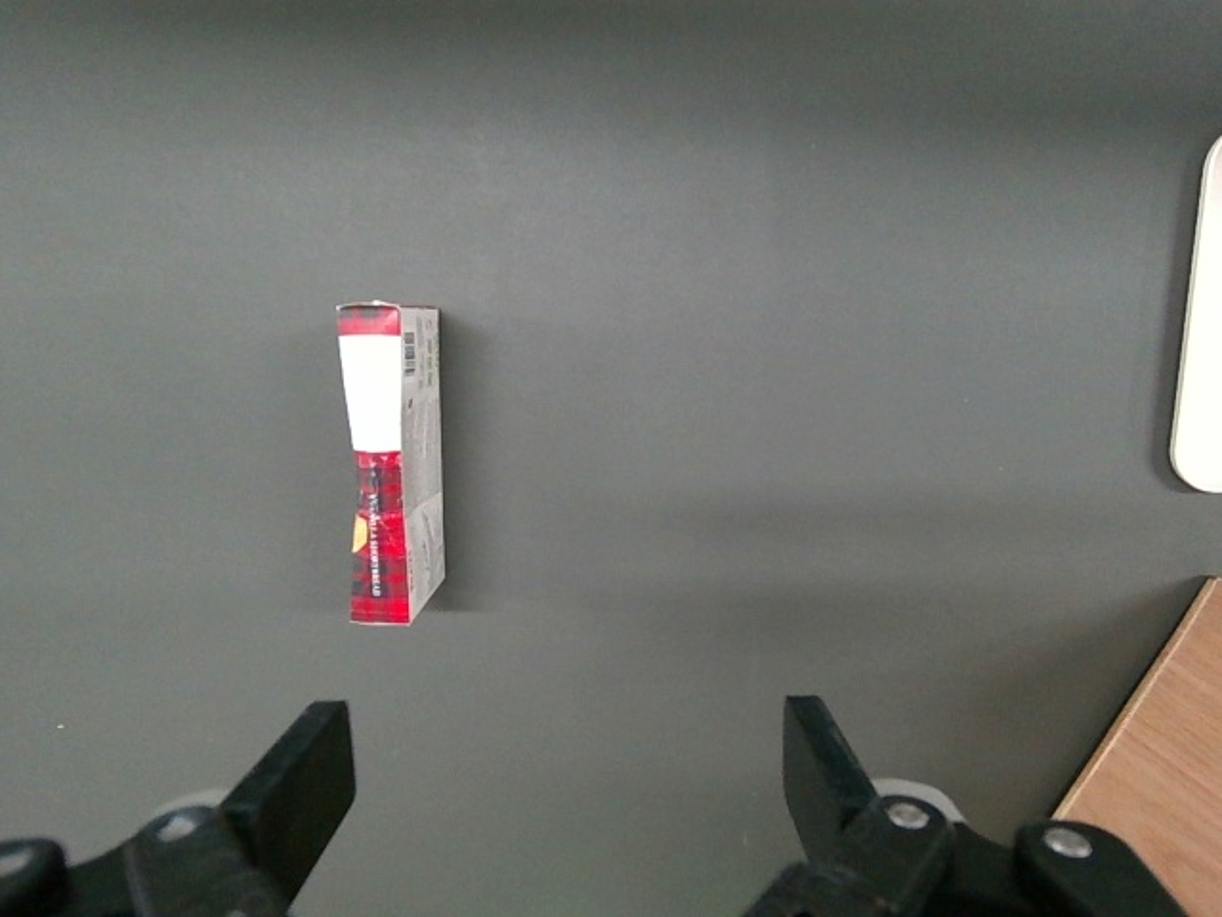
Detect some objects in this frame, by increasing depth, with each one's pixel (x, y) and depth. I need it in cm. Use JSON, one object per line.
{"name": "red and white box", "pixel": [388, 352], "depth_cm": 43.1}
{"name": "brown wooden board", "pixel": [1154, 780], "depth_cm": 51.9}

